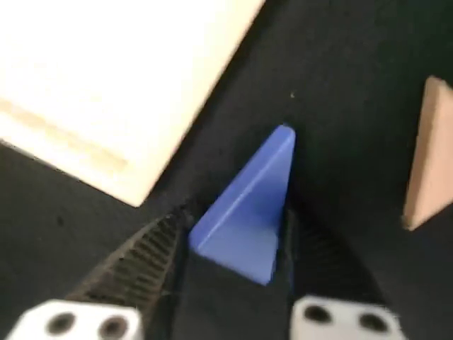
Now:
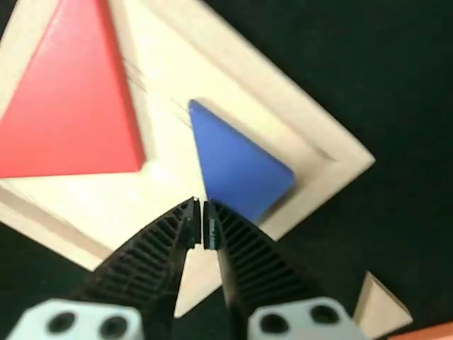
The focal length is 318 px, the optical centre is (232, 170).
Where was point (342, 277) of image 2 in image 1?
[386, 93]
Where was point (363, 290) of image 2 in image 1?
[422, 114]
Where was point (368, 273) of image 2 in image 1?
[429, 76]
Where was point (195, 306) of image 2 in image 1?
[164, 185]
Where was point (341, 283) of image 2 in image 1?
[384, 108]
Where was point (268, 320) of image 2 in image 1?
on the gripper
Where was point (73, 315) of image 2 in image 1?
on the gripper
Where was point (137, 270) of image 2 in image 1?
on the gripper
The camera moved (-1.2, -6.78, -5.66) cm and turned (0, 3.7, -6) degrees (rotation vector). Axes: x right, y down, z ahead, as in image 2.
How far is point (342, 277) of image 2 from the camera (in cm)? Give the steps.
In image 1: (386, 93)
Lens distortion: small
Without the rotation = (386, 93) rotated by (0, -3.7, 6) degrees = (368, 110)
Parallax in y = 110 − 277 = -167 px
Pixels from centre = 110 − 170 = -60 px
Depth = (focal length × move down − pixels from centre × move ahead) ÷ parallax = (318 × (-6.78) − (-60) × (-5.66)) ÷ (-167) = (-2156.04 − 339.6) ÷ (-167) = -2495.64 ÷ (-167) = 14.9 cm
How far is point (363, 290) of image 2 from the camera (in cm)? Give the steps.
In image 1: (422, 114)
Lens distortion: small
Without the rotation = (422, 114) rotated by (0, -3.7, 6) degrees = (400, 134)
Parallax in y = 134 − 290 = -156 px
Pixels from centre = 134 − 170 = -36 px
Depth = (focal length × move down − pixels from centre × move ahead) ÷ parallax = (318 × (-6.78) − (-36) × (-5.66)) ÷ (-156) = (-2156.04 − 203.76) ÷ (-156) = -2359.8 ÷ (-156) = 15.1 cm
